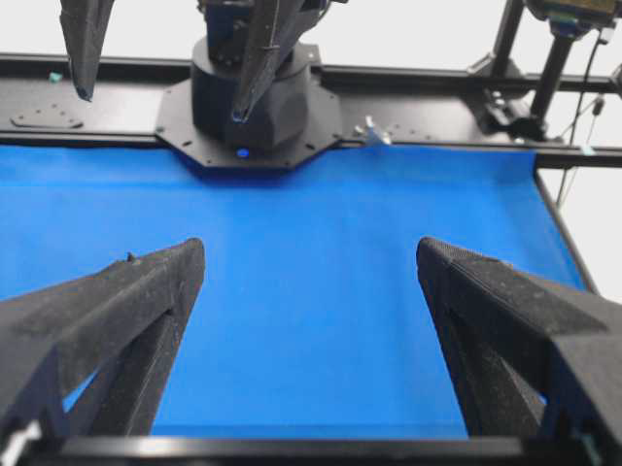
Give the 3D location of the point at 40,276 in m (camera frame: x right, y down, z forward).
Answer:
(-0.222, 0.040, 0.526)

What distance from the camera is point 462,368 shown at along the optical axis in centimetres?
13.2

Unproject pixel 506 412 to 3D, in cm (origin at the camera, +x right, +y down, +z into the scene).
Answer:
(4.1, 3.7, 12.4)

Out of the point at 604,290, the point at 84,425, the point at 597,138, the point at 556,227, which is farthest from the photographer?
the point at 597,138

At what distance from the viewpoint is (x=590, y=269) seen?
1.868 ft

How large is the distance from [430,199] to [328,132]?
131 mm

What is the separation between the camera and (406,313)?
520 millimetres

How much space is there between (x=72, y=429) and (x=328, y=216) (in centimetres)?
51.1

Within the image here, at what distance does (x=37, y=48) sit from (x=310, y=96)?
0.394 metres

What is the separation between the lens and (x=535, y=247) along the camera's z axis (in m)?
0.589

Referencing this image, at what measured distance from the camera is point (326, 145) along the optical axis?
0.651 meters

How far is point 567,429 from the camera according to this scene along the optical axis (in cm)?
8.6

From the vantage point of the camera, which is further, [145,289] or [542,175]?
[542,175]

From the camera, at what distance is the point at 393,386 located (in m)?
0.466

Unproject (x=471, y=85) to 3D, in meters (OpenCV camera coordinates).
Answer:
(0.224, -0.188, 0.810)

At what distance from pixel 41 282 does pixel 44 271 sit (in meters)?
0.014

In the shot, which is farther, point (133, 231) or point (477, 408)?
point (133, 231)

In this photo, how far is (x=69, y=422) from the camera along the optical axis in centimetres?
9.6

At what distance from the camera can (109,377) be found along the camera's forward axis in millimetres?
132

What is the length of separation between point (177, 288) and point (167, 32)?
821 mm

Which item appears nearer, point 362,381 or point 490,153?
point 362,381

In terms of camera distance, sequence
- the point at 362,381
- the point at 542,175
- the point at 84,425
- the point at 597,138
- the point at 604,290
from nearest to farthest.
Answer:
the point at 84,425 < the point at 362,381 < the point at 604,290 < the point at 542,175 < the point at 597,138

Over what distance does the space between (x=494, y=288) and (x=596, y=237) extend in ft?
1.806
